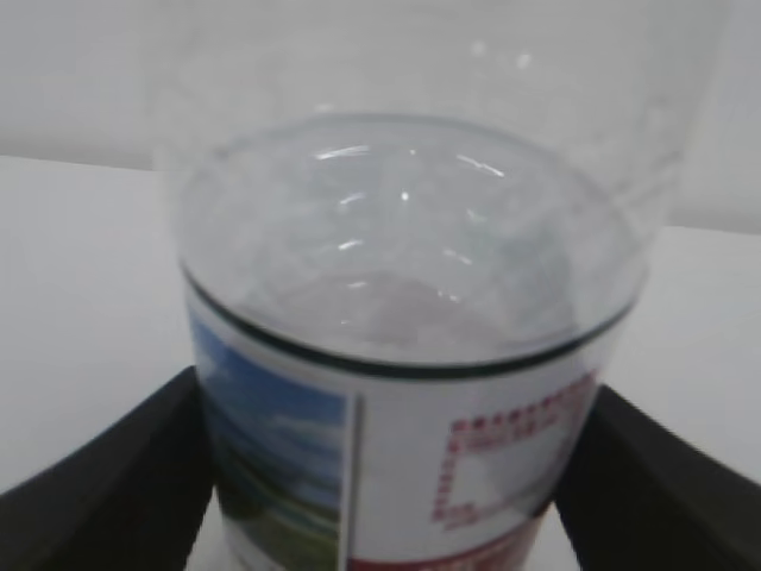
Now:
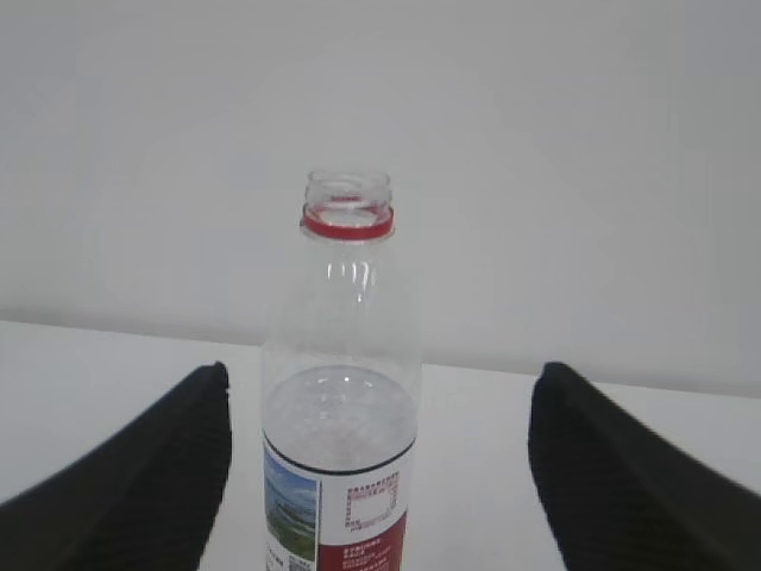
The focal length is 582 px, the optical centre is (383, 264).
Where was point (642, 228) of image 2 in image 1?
out of view
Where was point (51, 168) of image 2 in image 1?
out of view
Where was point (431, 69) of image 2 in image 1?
out of view
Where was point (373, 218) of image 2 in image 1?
out of view
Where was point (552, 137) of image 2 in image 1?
out of view
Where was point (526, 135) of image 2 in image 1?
out of view
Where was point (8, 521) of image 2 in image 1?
on the gripper
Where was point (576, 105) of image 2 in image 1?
out of view
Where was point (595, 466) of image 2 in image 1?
on the gripper
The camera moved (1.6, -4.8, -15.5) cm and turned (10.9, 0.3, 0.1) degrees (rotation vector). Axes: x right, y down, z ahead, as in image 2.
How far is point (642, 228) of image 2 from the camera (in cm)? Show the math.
Same point in image 1: out of view, so can't triangulate
Depth by eye ≈ 42.2 cm
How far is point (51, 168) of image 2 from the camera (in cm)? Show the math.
Same point in image 1: out of view, so can't triangulate
Depth by eye ≈ 45.2 cm
